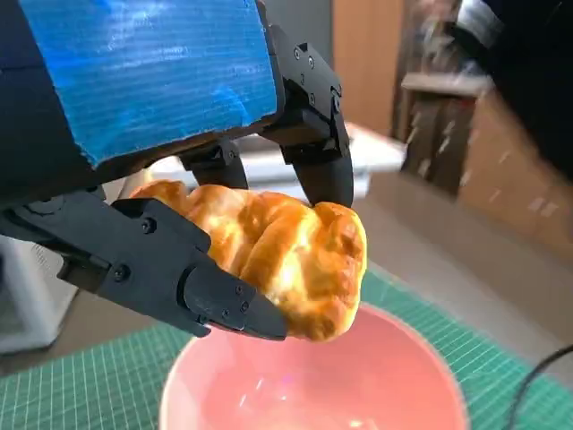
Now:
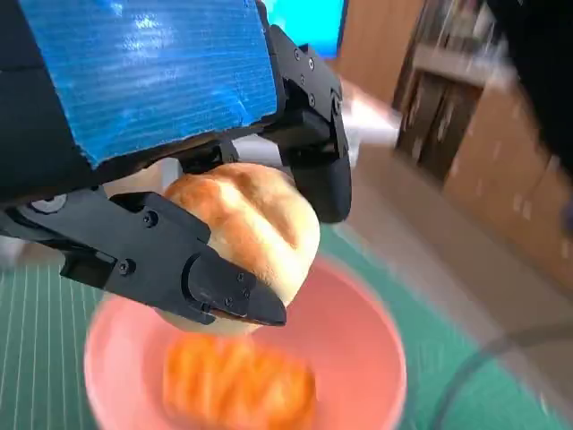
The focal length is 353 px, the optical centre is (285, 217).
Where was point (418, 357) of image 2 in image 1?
[469, 386]
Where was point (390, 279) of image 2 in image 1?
[425, 308]
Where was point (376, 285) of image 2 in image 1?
[412, 317]
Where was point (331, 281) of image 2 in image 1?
[370, 325]
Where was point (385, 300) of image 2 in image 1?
[424, 331]
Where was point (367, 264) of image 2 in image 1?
[399, 297]
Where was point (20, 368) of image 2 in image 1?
out of view
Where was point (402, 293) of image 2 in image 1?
[439, 321]
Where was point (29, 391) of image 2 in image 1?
out of view
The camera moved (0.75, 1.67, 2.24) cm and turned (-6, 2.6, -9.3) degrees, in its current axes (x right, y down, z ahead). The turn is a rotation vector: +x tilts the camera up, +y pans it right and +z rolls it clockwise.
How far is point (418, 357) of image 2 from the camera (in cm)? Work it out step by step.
Match in image 1: (469, 386)
Lens distortion: small
With the camera's turn undone = (469, 386) rotated by (6, -2.6, 9.3) degrees = (417, 364)
Shift in y = 364 - 357 = 7 px, too small to triangulate
Depth ≈ 35.0 cm
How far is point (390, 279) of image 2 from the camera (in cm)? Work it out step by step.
Match in image 1: (425, 308)
Lens distortion: small
With the camera's turn undone = (425, 308) rotated by (6, -2.6, 9.3) degrees = (391, 288)
Shift in y = 288 - 279 = 9 px, too small to triangulate
Depth ≈ 45.8 cm
